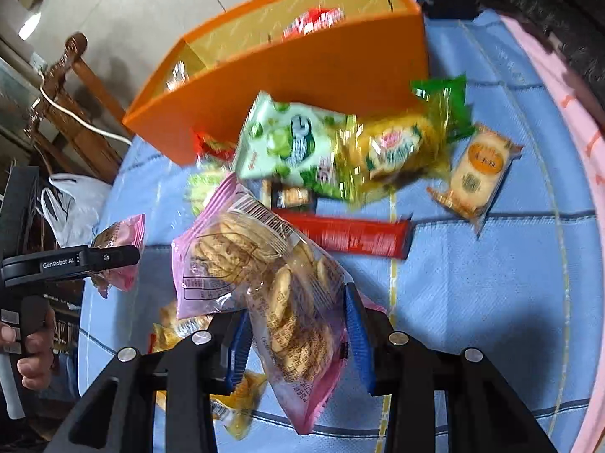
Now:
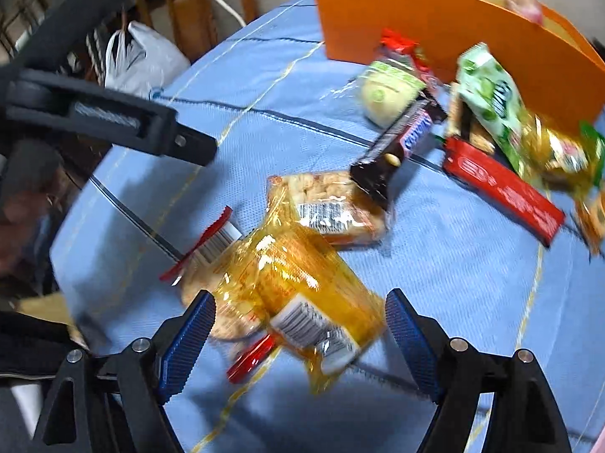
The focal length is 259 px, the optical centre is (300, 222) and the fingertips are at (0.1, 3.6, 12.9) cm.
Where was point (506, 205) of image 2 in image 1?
[331, 247]
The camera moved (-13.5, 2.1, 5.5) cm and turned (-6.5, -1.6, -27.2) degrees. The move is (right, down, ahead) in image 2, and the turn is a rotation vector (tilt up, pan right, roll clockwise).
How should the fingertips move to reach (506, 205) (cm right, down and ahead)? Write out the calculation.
Same point in image 1: (331, 247)
Lens distortion: too large to triangulate
Estimated depth: about 15.2 cm
Right of the camera: about 15.9 cm
Down from the camera: about -1.3 cm
From the fingertips = (right, down, depth) - fingertips = (15.9, -1.3, 15.2) - (0.1, 3.6, 12.9) = (15.8, -4.9, 2.3) cm
Between the fingers? no
